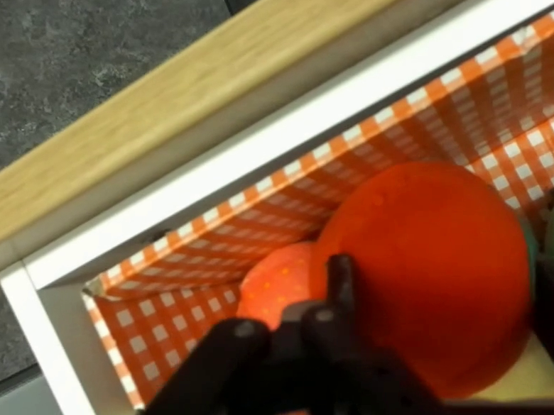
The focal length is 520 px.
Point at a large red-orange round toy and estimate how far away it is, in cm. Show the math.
Location: (425, 228)
Edges: (347, 198), (526, 341)
Size in the image = sqrt((526 - 347)**2 + (341 - 198)**2) = 229 px
Physical size ~ 6.9 cm
Distance = focal length * physical size / size in the image = 520 * 6.9 / 229 = 15.7 cm
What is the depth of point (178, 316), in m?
0.21
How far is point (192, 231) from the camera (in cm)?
16.5
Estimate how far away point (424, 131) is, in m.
0.16
